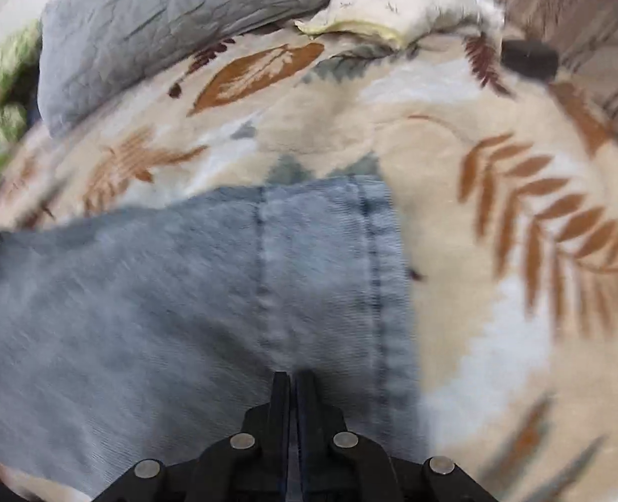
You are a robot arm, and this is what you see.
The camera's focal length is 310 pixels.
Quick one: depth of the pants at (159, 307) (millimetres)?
137
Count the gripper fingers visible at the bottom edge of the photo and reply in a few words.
Two gripper fingers.
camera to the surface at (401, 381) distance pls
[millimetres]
111
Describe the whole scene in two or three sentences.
A faded blue-grey denim item with visible seams lies on beige fabric printed with brown and green leaves. A grey quilted item and a pale cream one are at the top, with something green at the upper left edge. The dark fingers of a gripper reach in from the bottom, over the denim.
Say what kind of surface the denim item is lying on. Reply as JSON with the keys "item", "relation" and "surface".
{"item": "denim item", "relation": "on", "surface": "leaf-patterned fabric"}
